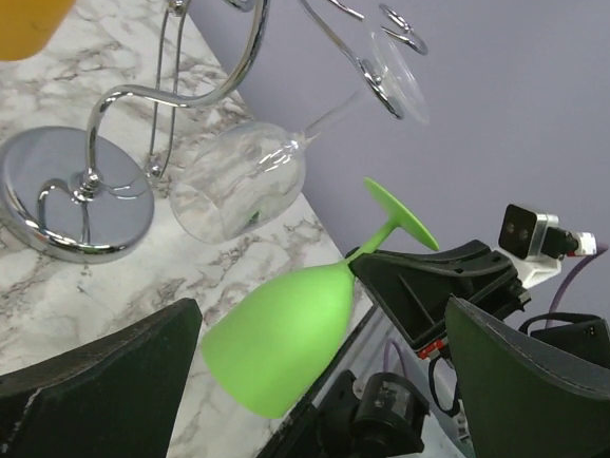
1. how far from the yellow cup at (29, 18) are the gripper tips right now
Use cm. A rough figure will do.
Approx. 24 centimetres
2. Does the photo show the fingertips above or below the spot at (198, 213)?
Below
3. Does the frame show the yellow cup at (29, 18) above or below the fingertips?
Above
